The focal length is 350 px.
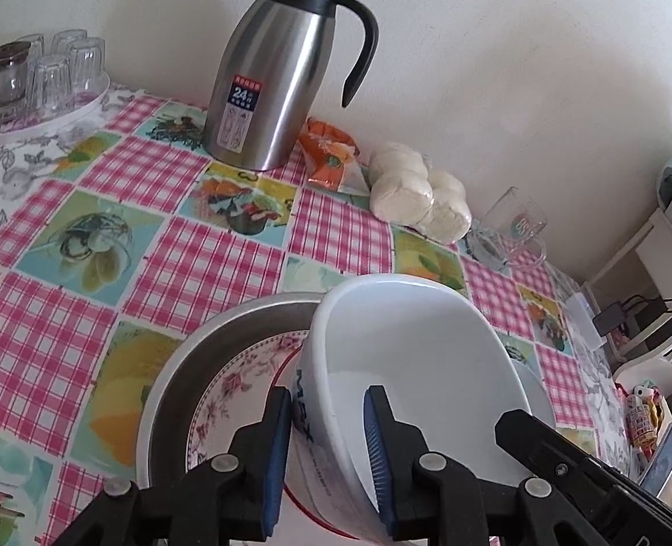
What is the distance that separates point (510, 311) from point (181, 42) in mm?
652

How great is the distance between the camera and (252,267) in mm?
328

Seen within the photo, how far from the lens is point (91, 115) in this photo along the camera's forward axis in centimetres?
38.2

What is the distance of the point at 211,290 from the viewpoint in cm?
29.1

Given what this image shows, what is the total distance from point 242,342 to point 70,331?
14.5 centimetres

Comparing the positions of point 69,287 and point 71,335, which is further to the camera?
point 69,287

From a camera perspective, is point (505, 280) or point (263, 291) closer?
point (263, 291)

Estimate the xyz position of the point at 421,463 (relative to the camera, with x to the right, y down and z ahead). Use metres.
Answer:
(0.020, 0.043, 0.070)

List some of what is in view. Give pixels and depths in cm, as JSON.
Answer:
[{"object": "orange packet", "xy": [329, 150], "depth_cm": 44.5}, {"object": "metal basin", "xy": [177, 371], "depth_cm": 17.5}, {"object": "large white bowl", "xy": [413, 348], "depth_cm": 16.6}, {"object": "floral plate", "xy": [234, 406], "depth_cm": 19.8}, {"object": "steel thermos jug", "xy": [280, 66], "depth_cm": 33.8}]

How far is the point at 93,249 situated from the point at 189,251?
94 millimetres

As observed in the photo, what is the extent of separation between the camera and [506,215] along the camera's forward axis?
1.544 ft

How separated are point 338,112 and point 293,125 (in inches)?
5.97

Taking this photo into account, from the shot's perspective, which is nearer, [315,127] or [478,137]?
[315,127]

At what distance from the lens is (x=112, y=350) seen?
0.718ft

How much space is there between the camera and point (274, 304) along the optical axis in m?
0.230

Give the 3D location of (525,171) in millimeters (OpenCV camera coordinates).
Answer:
(352, -196, 573)

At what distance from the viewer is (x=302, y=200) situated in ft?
1.394

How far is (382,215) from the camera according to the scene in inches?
17.87
